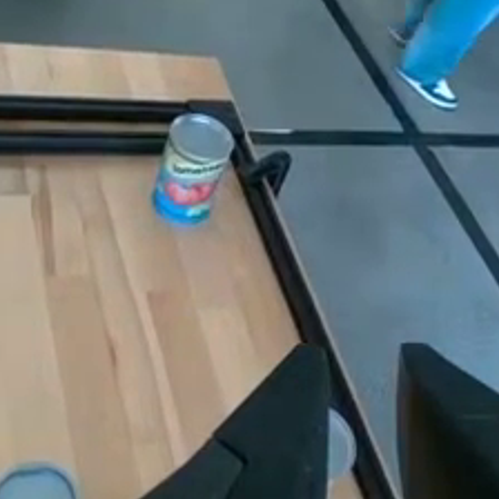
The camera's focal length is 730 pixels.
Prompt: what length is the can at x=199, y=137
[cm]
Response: 11.7 centimetres.

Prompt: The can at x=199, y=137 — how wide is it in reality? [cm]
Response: 6.4 centimetres.

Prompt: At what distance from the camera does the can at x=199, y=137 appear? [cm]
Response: 74.9 centimetres.

